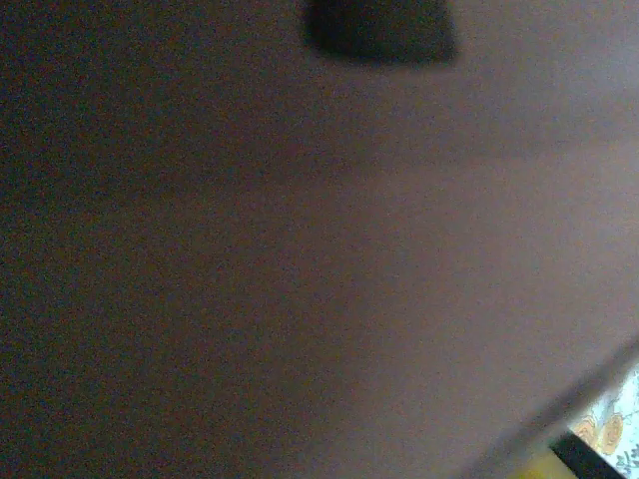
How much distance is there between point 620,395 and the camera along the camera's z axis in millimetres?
239

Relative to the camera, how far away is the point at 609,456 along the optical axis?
23.7cm
